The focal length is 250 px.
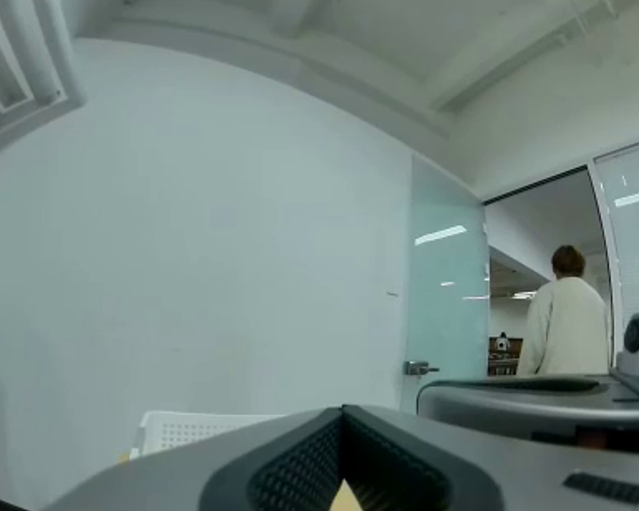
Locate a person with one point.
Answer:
[566,326]

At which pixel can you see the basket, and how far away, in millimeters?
[201, 430], 455 millimeters

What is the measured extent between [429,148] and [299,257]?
1.746 metres

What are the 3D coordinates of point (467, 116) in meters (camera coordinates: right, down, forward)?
(1.447, -1.440, 2.145)

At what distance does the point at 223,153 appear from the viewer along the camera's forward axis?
3.676 ft

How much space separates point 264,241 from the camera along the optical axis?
112.2 centimetres

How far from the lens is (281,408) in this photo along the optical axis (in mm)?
989

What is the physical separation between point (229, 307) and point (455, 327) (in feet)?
4.377

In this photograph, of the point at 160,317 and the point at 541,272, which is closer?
the point at 160,317

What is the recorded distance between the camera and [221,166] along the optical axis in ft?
3.631

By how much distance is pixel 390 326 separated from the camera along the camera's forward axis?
51.69 inches

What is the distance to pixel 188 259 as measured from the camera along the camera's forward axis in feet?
3.205

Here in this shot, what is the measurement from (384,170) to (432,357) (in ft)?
3.887

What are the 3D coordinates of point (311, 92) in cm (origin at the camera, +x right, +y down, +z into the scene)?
(-7.4, -116.1, 164.3)

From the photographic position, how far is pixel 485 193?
1.869 metres

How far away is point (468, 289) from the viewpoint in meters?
1.544

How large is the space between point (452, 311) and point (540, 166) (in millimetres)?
1350

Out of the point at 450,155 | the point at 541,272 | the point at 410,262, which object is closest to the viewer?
the point at 410,262

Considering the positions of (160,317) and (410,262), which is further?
(410,262)
